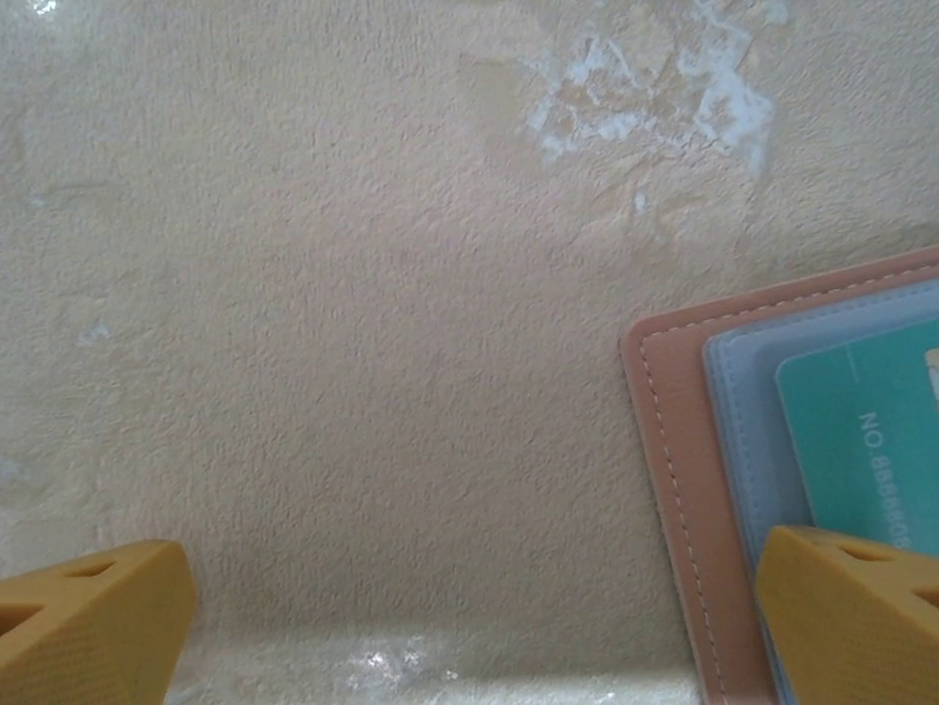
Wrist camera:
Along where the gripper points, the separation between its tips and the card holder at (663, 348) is 20 millimeters.
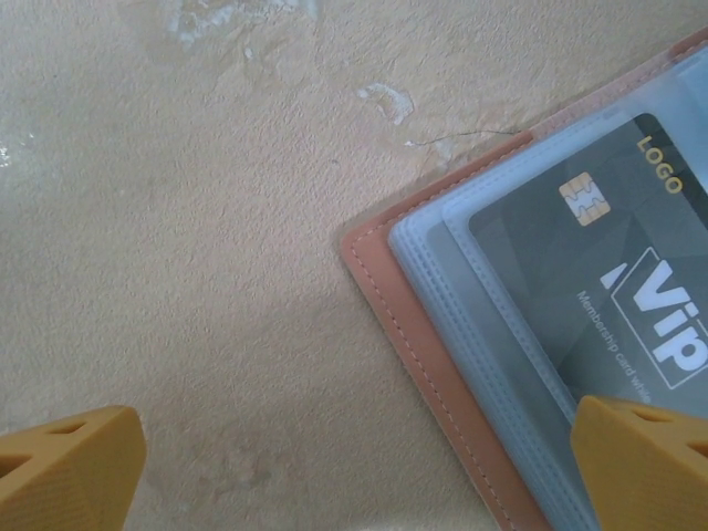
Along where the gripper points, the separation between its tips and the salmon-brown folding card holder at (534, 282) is 18 millimeters.
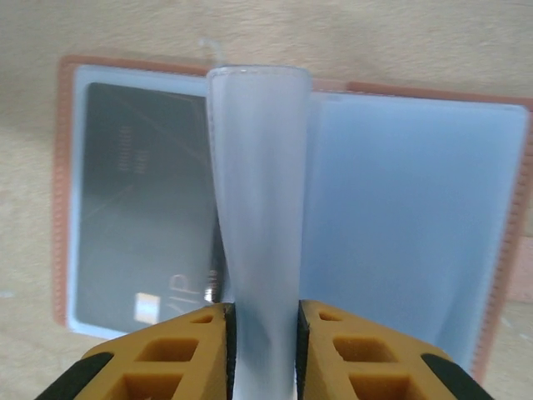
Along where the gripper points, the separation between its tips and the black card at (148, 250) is 24 millimeters.
